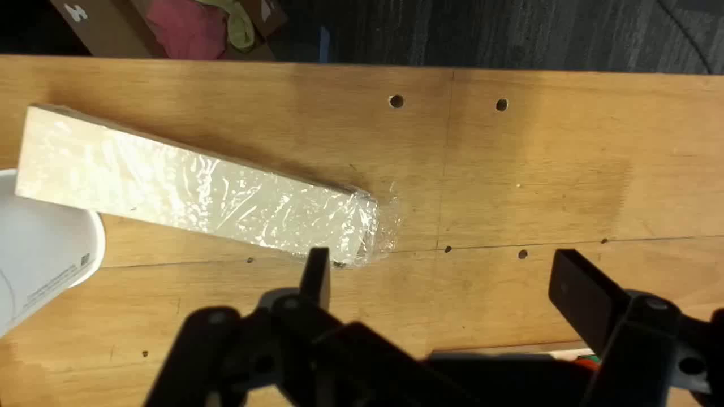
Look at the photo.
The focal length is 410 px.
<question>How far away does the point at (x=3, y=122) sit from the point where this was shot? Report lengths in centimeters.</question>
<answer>about 25.8 centimeters</answer>
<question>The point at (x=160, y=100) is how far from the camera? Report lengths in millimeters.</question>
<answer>about 268 millimeters</answer>
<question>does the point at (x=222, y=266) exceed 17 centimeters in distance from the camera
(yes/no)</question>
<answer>yes</answer>
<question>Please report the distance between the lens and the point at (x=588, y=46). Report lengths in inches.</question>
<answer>about 52.3 inches</answer>
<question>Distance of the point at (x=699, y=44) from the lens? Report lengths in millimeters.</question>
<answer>about 1393 millimeters</answer>
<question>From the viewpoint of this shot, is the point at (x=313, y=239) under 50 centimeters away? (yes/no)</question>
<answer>yes</answer>
